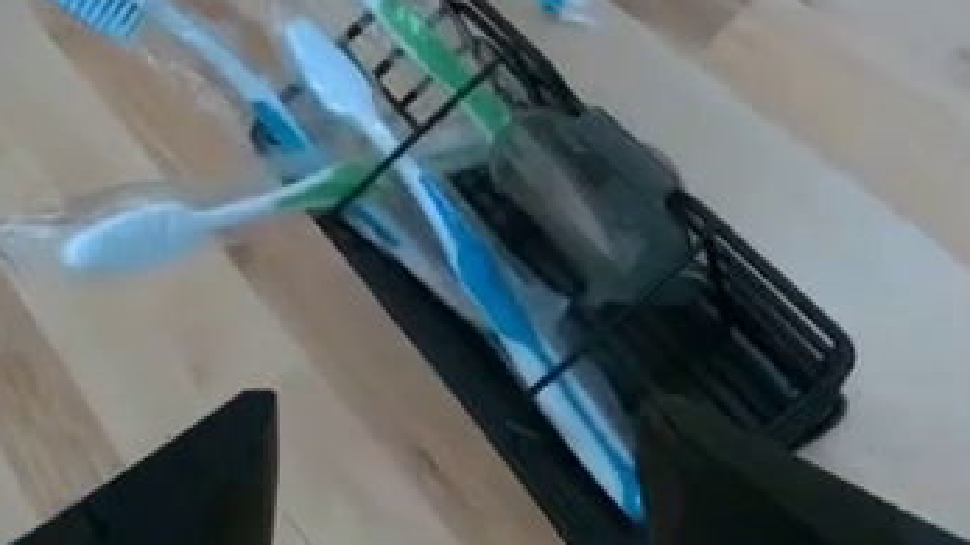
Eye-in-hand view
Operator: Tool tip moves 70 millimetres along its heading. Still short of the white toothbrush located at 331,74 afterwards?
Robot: Yes
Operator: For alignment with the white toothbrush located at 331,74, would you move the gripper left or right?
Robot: Left
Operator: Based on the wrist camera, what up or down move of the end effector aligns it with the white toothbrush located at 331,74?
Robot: Up 21 millimetres
